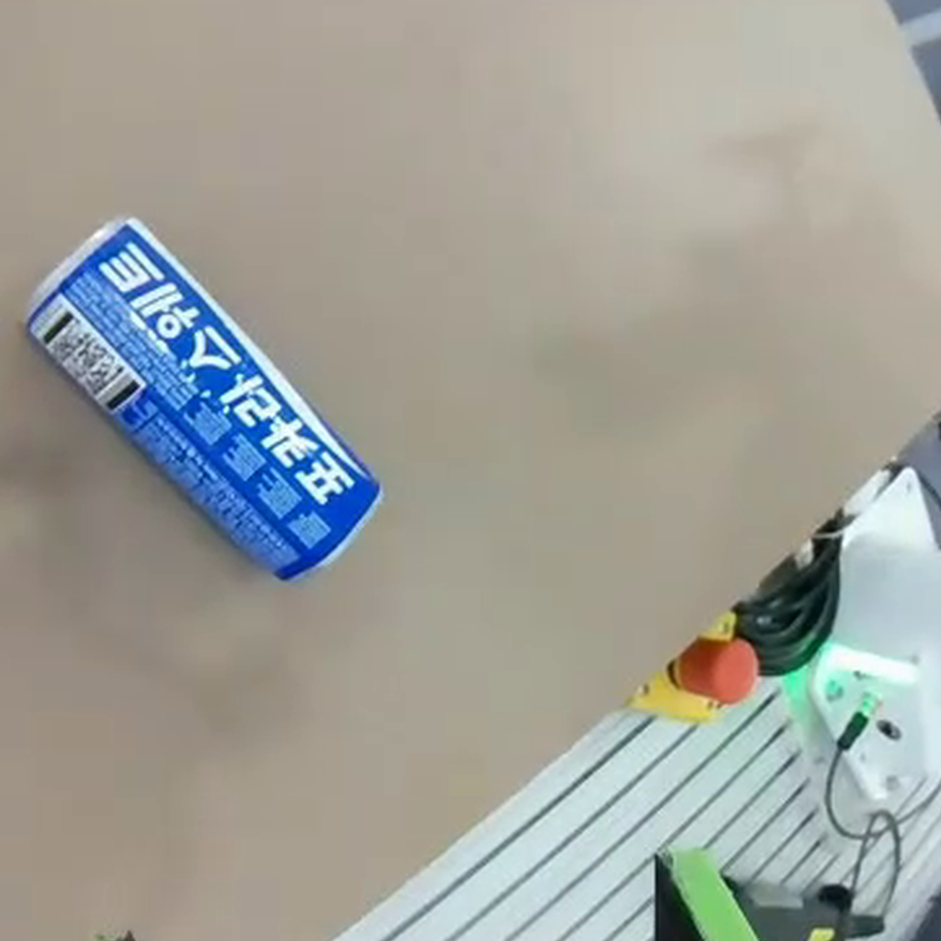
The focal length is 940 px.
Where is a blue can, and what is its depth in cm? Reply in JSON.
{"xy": [131, 326], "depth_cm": 29.7}
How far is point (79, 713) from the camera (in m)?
0.33
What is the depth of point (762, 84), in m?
0.51
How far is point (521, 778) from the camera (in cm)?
44.6
